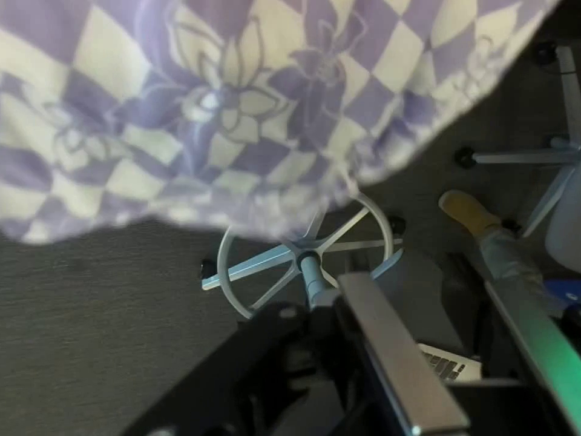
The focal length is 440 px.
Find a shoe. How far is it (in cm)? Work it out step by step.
Pixel: (461, 206)
Edge pixels: (444, 193), (490, 230)
Apparent span = sqrt((490 - 444)^2 + (230 - 193)^2) = 59 px
True span: about 20.3 cm
Distance = focal length * true span / apparent span = 440 * 20.3 / 59 = 151.4 cm
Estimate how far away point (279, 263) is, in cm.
140.8
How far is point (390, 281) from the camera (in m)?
0.716
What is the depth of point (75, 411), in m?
1.699
